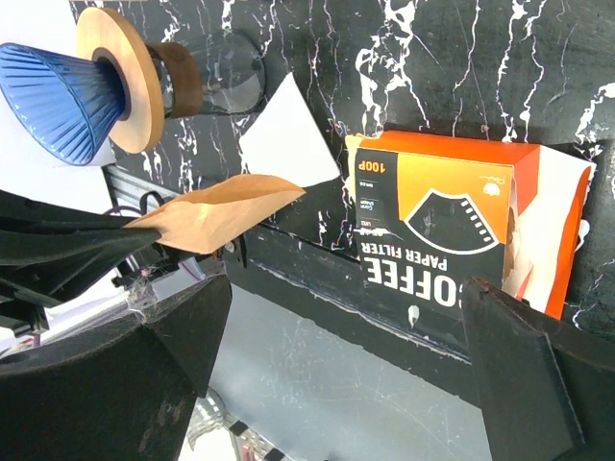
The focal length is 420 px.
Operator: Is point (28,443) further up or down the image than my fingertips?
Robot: down
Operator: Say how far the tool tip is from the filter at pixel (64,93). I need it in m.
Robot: 0.277 m
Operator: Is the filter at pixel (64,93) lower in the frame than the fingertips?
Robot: no
